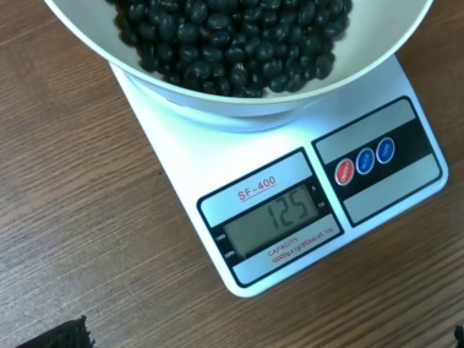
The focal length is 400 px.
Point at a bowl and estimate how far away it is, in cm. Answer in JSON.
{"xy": [391, 3], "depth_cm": 18.5}
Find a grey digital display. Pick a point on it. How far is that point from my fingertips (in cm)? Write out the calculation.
Where the fingertips would meet: at (281, 345), depth ≈ 9.5 cm
Grey digital display: at (285, 215), depth ≈ 22.5 cm
Forward = object depth − fingertip depth = 22.5 − 9.5 = 13.0 cm
Right of the fingertips ≈ 0.1 cm
Down from the fingertips ≈ -2.8 cm
Total distance = √(forward² + right² + down²) = √(13.0² + 0.1² + (-2.8)²) = 13.3 cm
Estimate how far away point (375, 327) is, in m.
0.247
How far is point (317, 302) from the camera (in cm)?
24.3
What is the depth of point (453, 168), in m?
0.264
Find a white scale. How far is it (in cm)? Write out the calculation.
Location: (288, 189)
Edge pixels: (174, 186), (400, 67)
Apparent size = √((400 − 174)² + (186 − 67)²) = 255 px
Actual size ≈ 15.0 cm
Depth = focal length × actual size / apparent size = 400 × 15.0 / 255 = 23.5 cm
